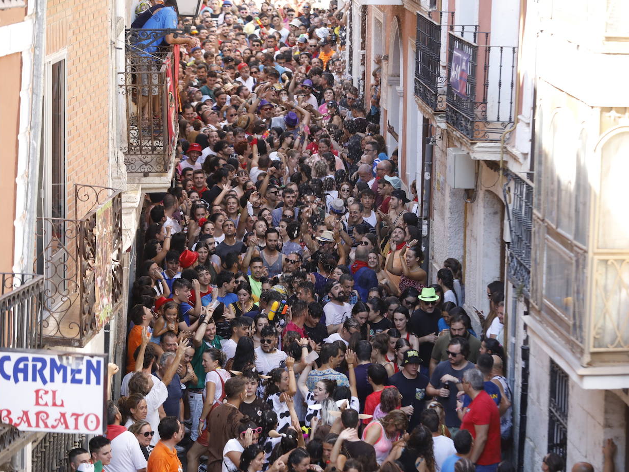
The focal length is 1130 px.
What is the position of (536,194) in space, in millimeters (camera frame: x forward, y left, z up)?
(9737, -1898, 355)

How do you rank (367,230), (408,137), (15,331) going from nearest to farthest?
(15,331) → (367,230) → (408,137)

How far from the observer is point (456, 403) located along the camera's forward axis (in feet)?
35.1

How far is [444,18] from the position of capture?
53.0ft

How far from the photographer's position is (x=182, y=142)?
68.9ft

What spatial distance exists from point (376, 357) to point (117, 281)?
3001mm

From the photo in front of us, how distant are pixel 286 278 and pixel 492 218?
8.67 ft

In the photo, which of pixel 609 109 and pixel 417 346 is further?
pixel 417 346

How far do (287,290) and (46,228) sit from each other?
14.9 feet

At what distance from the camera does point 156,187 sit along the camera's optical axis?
14615mm

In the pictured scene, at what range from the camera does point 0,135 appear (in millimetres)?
7329

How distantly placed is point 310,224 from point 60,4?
682 centimetres

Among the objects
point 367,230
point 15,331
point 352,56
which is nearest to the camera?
point 15,331

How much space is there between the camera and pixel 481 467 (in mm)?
10224

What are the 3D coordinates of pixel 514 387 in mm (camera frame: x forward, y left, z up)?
(12014, -2119, -1599)

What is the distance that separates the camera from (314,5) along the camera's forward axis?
1788 inches

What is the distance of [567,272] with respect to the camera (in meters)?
8.71

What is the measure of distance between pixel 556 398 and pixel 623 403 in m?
1.52

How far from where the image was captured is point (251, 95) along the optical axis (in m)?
25.1

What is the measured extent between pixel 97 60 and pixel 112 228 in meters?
2.81

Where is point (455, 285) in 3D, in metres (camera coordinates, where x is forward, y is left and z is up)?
(13.66, -1.70, -0.60)

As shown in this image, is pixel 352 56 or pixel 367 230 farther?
pixel 352 56
